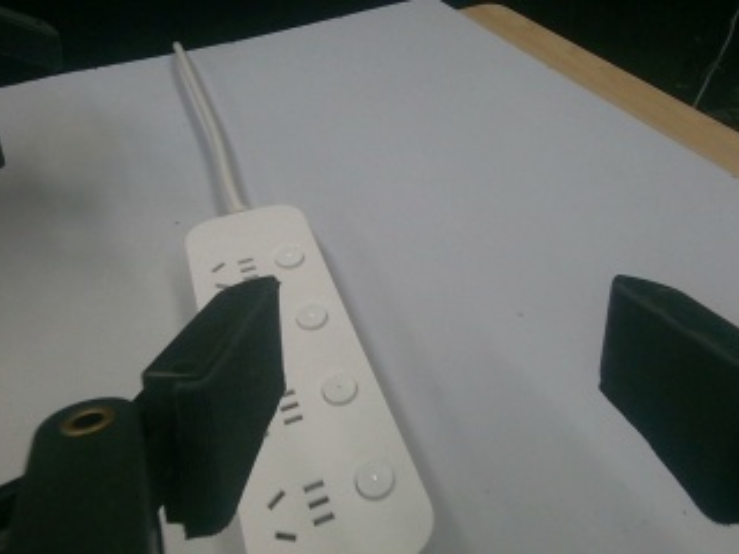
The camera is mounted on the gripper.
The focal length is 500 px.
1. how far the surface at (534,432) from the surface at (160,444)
Roughly 21.0 cm.
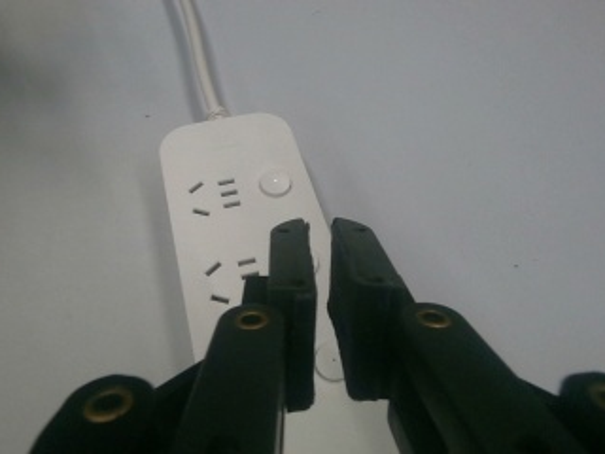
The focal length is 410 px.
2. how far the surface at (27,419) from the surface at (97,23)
Roughly 25.9 cm.
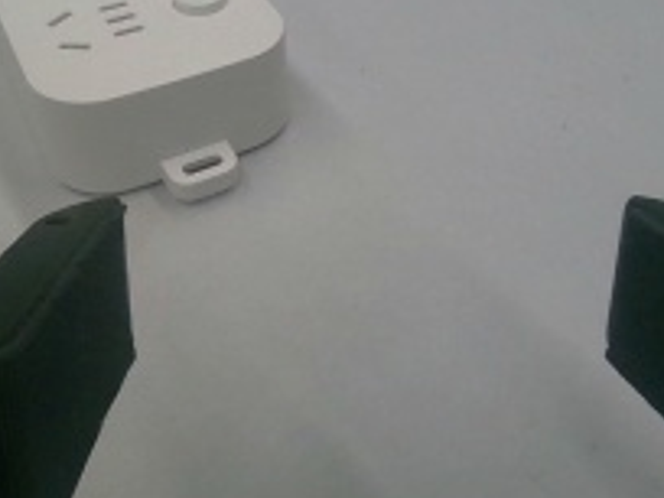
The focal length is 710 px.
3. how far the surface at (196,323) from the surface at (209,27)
Roughly 7.7 cm.
